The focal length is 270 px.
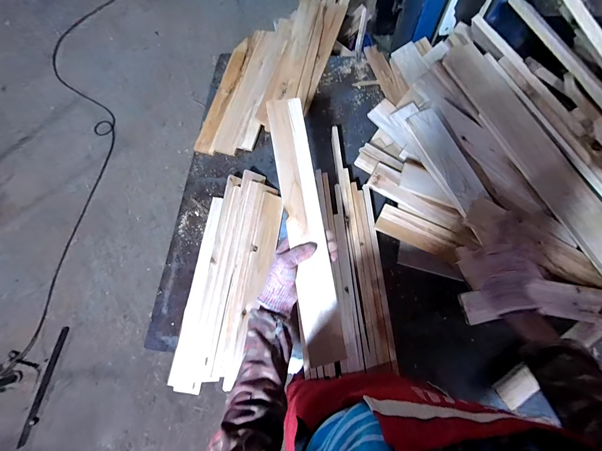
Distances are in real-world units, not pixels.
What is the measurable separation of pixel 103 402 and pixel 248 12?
241.9 centimetres

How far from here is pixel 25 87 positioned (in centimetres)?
173.1

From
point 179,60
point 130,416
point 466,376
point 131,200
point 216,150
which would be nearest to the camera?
point 466,376

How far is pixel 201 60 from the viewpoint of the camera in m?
1.750

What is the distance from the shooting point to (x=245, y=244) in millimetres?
713

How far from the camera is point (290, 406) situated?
1.695 feet

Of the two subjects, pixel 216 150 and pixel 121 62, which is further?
pixel 121 62

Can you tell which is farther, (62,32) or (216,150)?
(62,32)

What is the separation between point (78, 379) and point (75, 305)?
369 mm

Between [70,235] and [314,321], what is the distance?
169.4 cm

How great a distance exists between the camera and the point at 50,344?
1.356m

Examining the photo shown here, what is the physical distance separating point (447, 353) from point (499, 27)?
32.89 inches

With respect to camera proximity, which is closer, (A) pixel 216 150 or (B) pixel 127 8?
(A) pixel 216 150

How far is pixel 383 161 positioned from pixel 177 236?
623 millimetres

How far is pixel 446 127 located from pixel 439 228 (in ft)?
0.771

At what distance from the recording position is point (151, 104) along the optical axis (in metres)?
1.660

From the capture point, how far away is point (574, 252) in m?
0.552

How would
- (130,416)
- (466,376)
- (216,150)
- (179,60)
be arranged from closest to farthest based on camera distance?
(466,376), (216,150), (130,416), (179,60)

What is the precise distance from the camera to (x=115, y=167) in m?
1.595

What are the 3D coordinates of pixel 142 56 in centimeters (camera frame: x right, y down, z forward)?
(-108.3, -115.4, 181.0)

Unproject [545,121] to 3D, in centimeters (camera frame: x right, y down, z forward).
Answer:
(52.8, -22.4, 57.3)

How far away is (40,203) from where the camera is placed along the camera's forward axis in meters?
1.541

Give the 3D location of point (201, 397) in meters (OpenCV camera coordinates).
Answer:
(-0.466, 0.805, 1.245)
